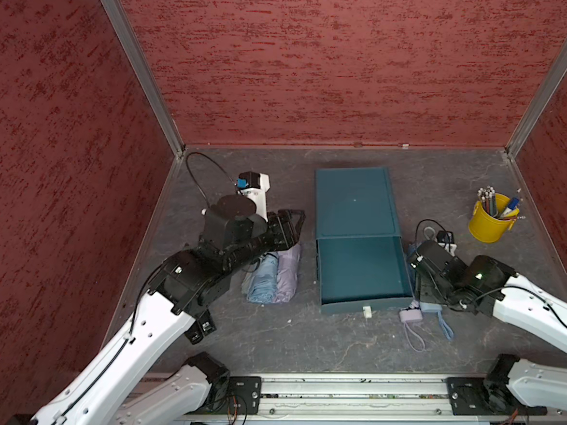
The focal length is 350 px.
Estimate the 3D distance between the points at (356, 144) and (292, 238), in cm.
70.7
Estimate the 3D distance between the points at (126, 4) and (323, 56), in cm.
51.9
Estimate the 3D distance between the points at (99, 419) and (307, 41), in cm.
88.4
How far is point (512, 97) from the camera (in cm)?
111.2
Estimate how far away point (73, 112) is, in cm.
76.3
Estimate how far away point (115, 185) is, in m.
0.905
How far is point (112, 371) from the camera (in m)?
0.409
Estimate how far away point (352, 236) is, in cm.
75.9
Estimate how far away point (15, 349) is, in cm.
62.5
